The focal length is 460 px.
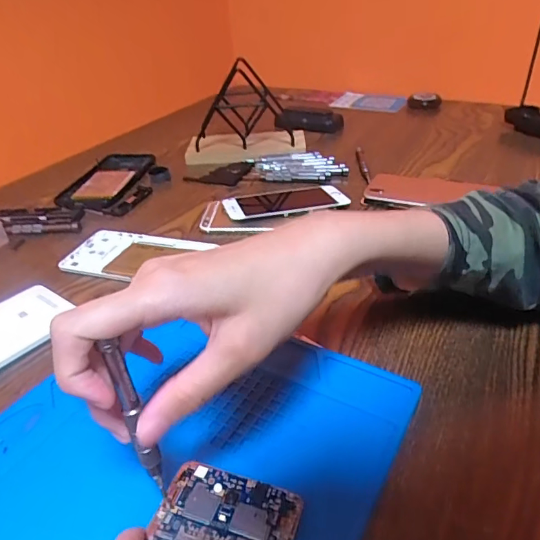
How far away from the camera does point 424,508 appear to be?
23.7cm

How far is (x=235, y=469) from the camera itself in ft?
0.846

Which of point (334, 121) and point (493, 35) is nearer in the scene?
point (493, 35)

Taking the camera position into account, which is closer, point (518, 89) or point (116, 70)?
point (518, 89)

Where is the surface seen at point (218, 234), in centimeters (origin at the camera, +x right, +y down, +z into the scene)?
(-5.5, -3.8, 48.7)

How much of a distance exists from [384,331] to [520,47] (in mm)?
570

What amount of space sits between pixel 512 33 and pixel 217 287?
0.646m

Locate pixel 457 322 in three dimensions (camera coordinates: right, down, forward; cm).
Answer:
(14.2, 4.0, 34.8)

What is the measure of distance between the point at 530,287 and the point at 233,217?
0.945ft

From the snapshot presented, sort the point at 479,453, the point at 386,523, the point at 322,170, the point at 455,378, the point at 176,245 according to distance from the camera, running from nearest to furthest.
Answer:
the point at 386,523, the point at 479,453, the point at 455,378, the point at 176,245, the point at 322,170

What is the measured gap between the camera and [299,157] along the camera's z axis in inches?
24.36

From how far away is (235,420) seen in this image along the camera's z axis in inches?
11.24

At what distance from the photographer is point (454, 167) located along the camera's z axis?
0.595 metres

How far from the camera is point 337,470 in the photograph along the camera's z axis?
25.6 cm

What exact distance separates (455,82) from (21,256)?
0.654 m

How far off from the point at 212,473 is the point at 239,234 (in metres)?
0.275

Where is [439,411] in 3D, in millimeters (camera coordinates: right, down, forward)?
(105, 87, 284)

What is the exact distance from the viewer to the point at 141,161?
662 mm

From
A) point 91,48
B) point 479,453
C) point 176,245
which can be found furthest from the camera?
point 91,48

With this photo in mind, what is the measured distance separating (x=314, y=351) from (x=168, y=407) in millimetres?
149

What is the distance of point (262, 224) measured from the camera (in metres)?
0.484

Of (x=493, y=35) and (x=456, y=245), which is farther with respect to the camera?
(x=493, y=35)

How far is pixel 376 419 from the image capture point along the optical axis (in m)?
0.280
